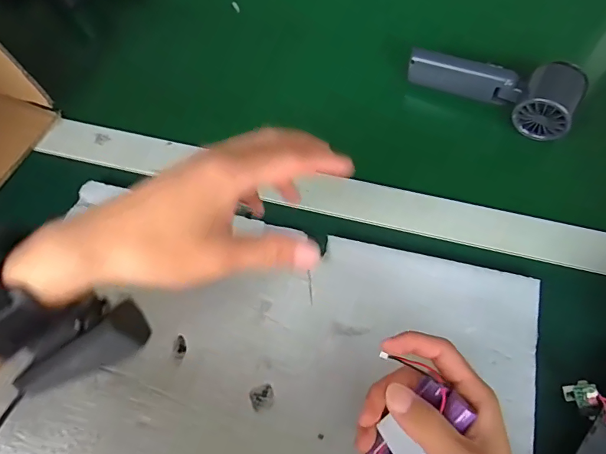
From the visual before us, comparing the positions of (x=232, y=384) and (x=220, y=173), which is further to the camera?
(x=232, y=384)

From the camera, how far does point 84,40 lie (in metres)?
0.546

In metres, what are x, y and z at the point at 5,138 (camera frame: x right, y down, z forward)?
(-0.284, -0.085, 0.444)

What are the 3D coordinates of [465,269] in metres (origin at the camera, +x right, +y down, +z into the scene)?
(0.133, 0.035, 0.348)

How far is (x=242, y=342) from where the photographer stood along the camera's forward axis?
344mm

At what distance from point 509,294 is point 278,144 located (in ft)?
0.721

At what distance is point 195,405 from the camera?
0.329 m

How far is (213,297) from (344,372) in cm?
11.8

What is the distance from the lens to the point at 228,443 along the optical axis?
318mm

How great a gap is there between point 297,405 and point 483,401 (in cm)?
13.5

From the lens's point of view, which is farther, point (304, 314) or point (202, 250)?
point (304, 314)

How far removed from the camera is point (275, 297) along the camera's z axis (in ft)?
1.152

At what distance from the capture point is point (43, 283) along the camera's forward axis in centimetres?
22.3

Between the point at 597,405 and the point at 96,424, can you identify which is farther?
the point at 96,424

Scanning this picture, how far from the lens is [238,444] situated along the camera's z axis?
31.7cm

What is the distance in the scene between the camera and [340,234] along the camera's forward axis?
37.4cm

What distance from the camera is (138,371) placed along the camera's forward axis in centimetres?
33.9

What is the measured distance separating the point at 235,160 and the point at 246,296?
0.473 ft

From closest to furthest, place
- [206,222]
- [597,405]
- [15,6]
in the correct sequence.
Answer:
[206,222] < [597,405] < [15,6]

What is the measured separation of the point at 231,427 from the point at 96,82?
1.459ft

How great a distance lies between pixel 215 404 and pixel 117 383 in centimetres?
7.4

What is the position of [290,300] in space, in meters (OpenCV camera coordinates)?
(-0.009, 0.058, 0.351)

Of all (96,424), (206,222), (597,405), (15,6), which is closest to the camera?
(206,222)
